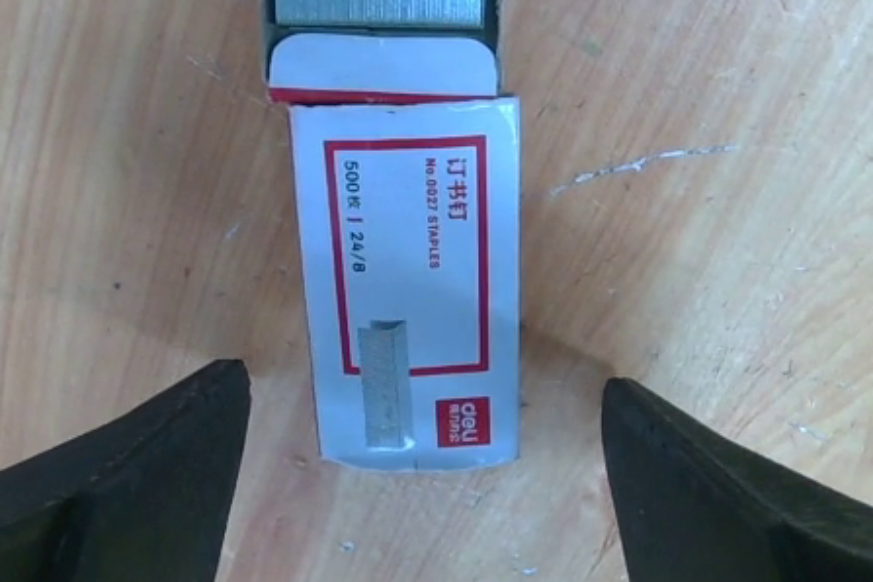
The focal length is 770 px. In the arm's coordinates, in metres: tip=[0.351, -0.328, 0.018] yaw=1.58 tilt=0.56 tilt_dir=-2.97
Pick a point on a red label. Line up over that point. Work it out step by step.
Red label: at (465, 415)
Going straight down, the gripper lands at: (420, 385)
Error right in the picture ≈ 0.010 m
Error up in the picture ≈ -0.001 m
Picture right, in the arm's axes = (cos(yaw), sin(yaw)) = (cos(1.58), sin(1.58)) = (-0.009, 1.000)
Picture up, in the arm's axes = (-sin(yaw), cos(yaw)) = (-1.000, -0.009)
Move = error right · picture right + error up · picture up = 0.010 · (-0.009, 1.000) + (-0.001) · (-1.000, -0.009) = (0.001, 0.010) m
Target = tip + move = (0.351, -0.328) + (0.001, 0.010) = (0.352, -0.318) m
Length of the move = √(0.001² + 0.010²) = 0.010 m
Lined up already (within 0.02 m)? 0.010 < 0.02, so yes
